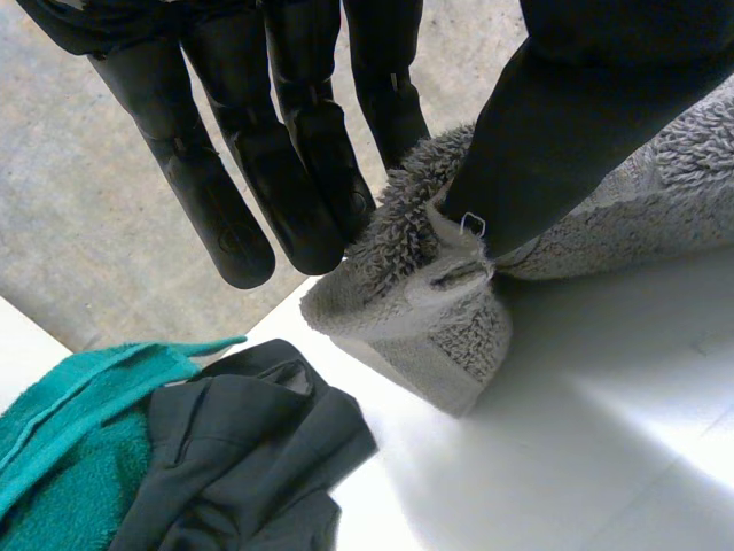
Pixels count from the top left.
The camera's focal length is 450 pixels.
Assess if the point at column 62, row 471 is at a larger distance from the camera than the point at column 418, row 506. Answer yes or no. yes
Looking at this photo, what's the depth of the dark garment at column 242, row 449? ~25.0 cm
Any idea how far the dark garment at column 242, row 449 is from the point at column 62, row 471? ~10.4 cm
